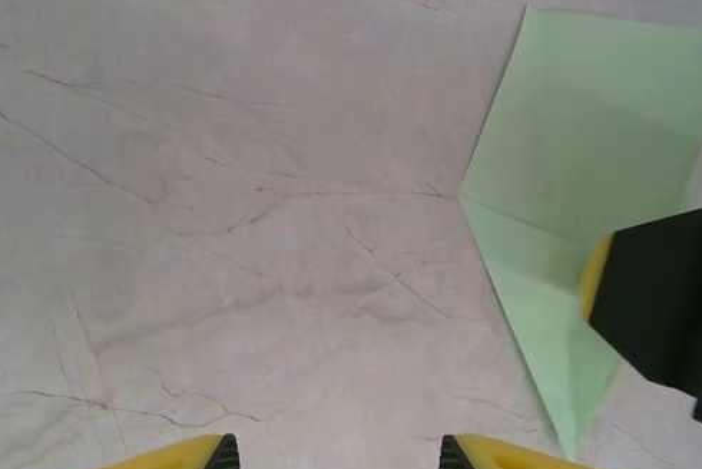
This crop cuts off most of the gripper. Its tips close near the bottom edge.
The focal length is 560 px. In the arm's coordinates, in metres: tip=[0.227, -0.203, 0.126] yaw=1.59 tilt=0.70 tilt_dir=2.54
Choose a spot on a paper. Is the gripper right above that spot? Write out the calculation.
Paper: at (605, 106)
Going straight down, the gripper lands at: (194, 383)
Offset right in the image ≈ 0.196 m
Offset up in the image ≈ 0.124 m
Image right, in the arm's axes = (cos(yaw), sin(yaw)) = (cos(1.59), sin(1.59)) = (-0.019, 1.000)
Image up, in the arm's axes = (-sin(yaw), cos(yaw)) = (-1.000, -0.019)
Move = offset right * image right + offset up * image up = 0.196 * (-0.019, 1.000) + 0.124 * (-1.000, -0.019) = (-0.128, 0.194) m
New position = tip + move = (0.227, -0.203) + (-0.128, 0.194) = (0.099, -0.009) m
Length of the move = sqrt((-0.128)^2 + 0.194^2) = 0.232 m
Lined up (within 0.02 m)? 0.232 >= 0.02, so no
